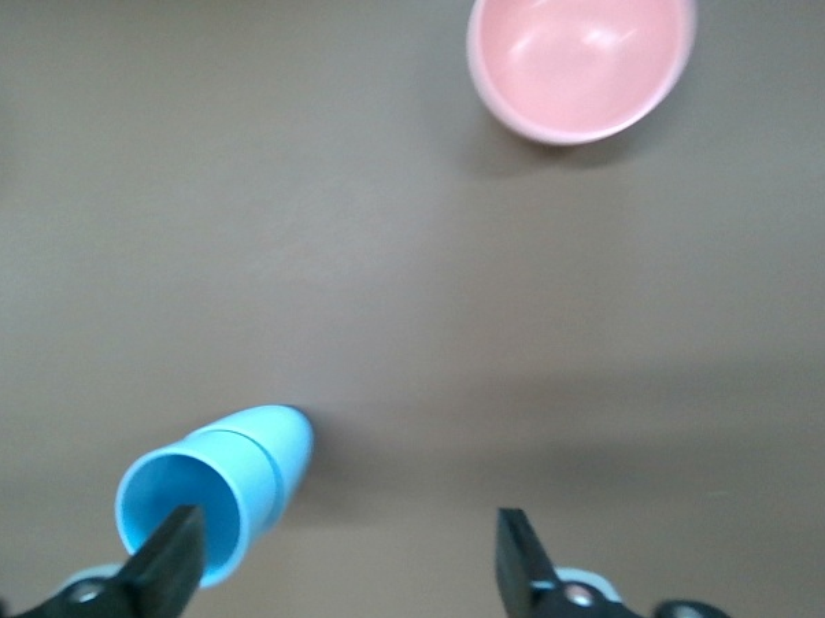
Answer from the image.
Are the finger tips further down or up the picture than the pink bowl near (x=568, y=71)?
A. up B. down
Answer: B
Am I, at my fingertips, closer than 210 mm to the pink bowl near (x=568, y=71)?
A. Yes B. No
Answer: B
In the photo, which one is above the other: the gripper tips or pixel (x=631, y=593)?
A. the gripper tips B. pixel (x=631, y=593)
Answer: A
